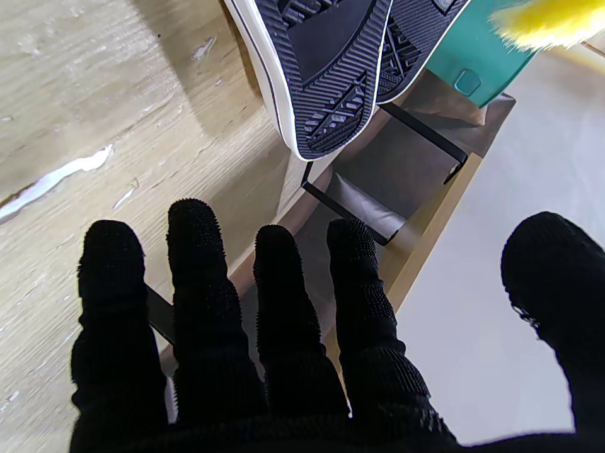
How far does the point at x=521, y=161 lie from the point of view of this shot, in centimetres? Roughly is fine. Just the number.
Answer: 68
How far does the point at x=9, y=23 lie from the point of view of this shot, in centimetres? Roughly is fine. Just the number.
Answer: 9
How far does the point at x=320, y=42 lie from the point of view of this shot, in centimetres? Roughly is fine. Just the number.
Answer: 14
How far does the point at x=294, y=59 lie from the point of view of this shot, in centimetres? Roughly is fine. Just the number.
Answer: 14
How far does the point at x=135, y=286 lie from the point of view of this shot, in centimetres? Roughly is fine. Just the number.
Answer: 10
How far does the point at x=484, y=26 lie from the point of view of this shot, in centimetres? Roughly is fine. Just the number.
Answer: 38
